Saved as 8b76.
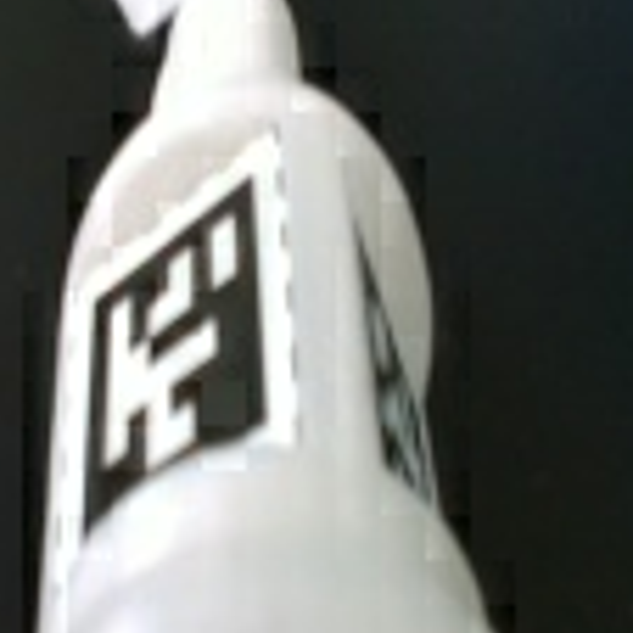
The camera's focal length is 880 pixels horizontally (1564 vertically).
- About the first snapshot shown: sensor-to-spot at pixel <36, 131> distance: 148 millimeters
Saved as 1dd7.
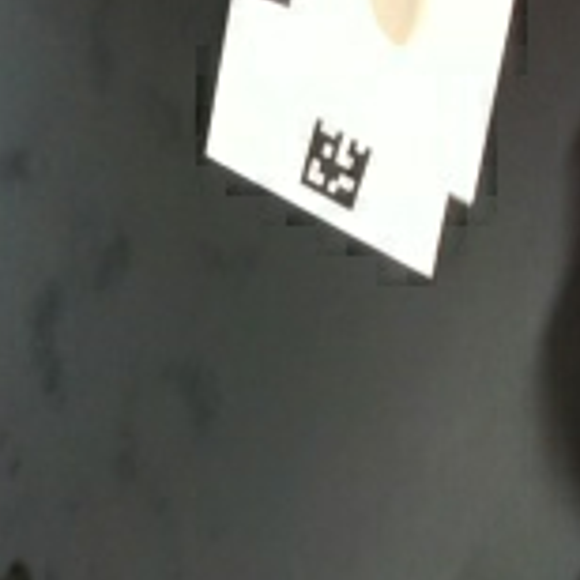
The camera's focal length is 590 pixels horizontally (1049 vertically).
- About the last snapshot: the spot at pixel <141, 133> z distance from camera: 211 millimeters
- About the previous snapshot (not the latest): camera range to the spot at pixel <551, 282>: 167 millimeters
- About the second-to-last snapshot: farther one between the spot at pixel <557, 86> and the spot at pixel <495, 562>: the spot at pixel <557, 86>
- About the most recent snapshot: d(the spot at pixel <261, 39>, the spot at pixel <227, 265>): 48 millimeters
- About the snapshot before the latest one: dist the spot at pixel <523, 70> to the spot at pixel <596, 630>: 71 millimeters
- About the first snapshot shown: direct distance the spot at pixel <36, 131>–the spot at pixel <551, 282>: 93 millimeters
